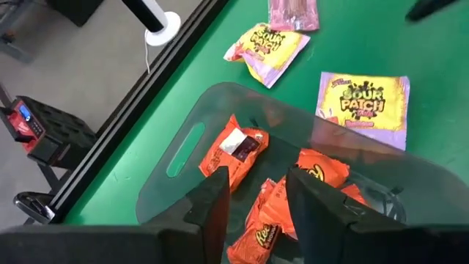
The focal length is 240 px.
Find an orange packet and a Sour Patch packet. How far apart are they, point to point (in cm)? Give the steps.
Orange packet: pixel (239, 143), depth ≈ 23.6 cm
Sour Patch packet: pixel (362, 101), depth ≈ 23.2 cm
Difference across the image ≈ 12.7 cm
Depth difference = 23.6 - 23.2 = 0.4 cm
Total distance = sqrt(difference across the image^2 + depth difference^2) = sqrt(12.7^2 + 0.4^2) = 12.7 cm
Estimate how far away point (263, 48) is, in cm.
29.0
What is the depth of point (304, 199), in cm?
8.3
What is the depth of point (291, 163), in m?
0.242
